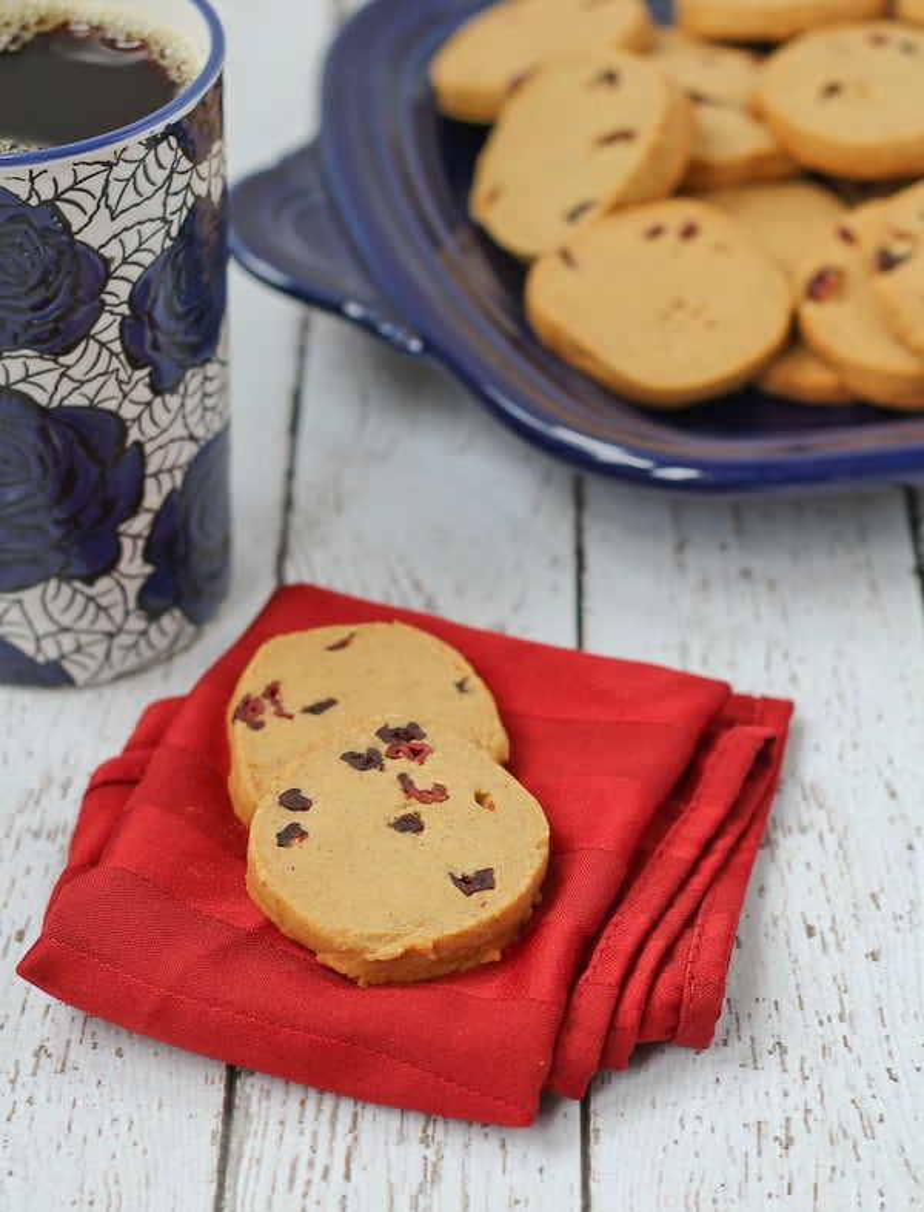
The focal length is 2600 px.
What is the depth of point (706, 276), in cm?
63.9
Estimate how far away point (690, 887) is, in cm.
53.2
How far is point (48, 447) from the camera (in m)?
0.55
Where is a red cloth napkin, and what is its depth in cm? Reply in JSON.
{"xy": [487, 1024], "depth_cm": 49.9}
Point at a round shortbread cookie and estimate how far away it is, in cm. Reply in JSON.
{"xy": [398, 852], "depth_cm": 50.9}
